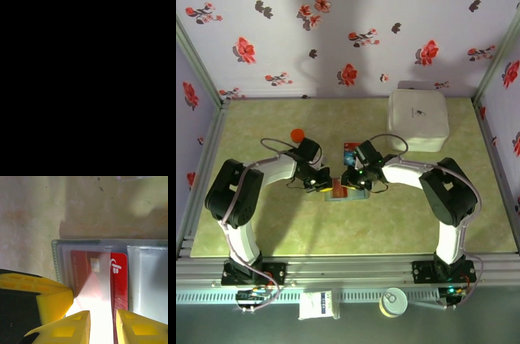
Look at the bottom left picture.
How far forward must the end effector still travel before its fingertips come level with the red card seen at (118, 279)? About 1.7 cm
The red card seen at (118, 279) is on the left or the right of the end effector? Right
